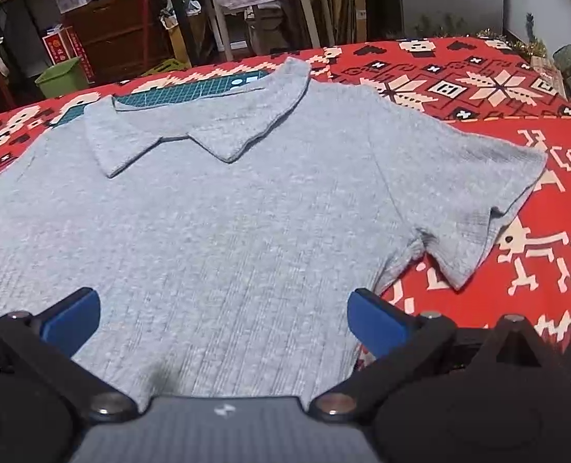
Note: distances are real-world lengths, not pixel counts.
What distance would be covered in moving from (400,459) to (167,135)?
1.213 ft

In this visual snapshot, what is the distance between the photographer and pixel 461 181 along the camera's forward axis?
0.261 metres

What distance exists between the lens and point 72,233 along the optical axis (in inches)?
11.30

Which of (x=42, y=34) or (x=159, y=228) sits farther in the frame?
(x=42, y=34)

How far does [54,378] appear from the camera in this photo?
0.058 metres

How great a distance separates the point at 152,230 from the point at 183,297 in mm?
72

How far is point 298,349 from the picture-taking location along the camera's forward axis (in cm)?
19.9

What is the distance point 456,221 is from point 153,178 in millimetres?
249

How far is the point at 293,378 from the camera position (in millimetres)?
187

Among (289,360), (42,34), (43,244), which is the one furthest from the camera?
(42,34)

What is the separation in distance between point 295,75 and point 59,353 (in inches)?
15.47

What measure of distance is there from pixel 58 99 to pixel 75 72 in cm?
144.3

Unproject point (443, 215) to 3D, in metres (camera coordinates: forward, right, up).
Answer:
(0.238, 0.105, 0.008)

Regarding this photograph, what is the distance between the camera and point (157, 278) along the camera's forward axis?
24.4 cm

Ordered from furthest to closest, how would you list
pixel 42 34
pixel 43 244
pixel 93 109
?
pixel 42 34, pixel 93 109, pixel 43 244

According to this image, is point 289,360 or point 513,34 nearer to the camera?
point 289,360

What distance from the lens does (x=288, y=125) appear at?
352mm

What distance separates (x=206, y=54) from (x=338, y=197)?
1737mm

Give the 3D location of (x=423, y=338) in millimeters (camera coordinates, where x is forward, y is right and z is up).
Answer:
(83, 32, -25)

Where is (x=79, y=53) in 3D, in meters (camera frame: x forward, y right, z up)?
(1.792, -1.161, 1.021)

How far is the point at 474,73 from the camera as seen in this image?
381mm

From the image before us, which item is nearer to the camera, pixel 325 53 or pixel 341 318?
pixel 341 318

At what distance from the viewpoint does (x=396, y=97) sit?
0.367 meters
